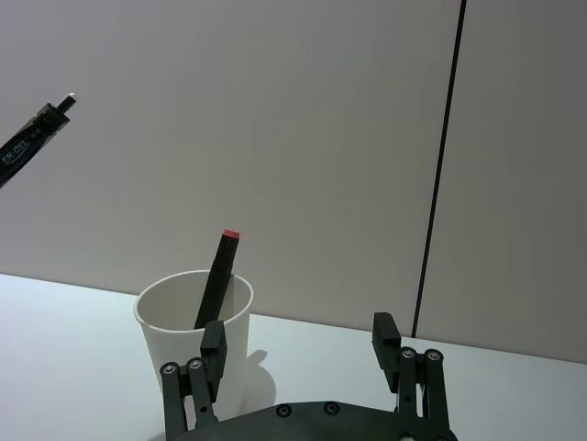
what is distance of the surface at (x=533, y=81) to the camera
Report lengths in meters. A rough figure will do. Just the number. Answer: 0.29
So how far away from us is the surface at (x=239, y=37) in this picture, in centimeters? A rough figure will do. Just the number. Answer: 34
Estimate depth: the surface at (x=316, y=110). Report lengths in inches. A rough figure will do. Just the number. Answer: 14
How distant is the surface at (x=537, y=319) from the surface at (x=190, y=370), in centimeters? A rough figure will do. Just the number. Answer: 37
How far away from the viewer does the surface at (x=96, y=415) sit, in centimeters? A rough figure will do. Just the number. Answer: 32
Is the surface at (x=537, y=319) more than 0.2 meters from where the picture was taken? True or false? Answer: True
